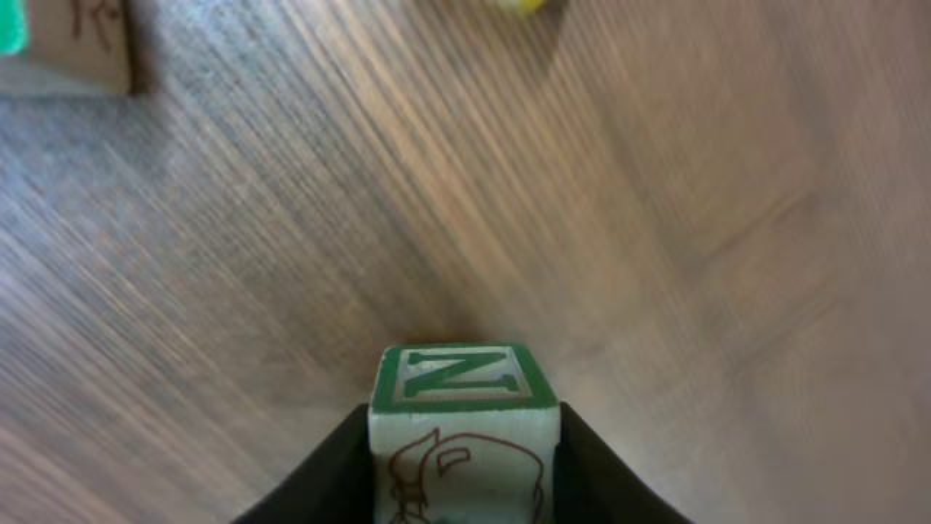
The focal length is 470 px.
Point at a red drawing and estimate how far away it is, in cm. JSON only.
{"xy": [409, 494], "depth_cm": 7.7}
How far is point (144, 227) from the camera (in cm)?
8.9
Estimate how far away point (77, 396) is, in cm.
9.1
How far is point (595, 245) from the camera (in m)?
0.116
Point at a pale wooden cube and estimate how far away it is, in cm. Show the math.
Position in the image: (463, 412)
Opposite edges: (370, 433), (559, 433)
Span in pixels = 559 - 370 = 189 px
True span ≈ 3.1 cm
Distance = focal length · true span / span in pixels = 470 · 3.1 / 189 = 7.7 cm
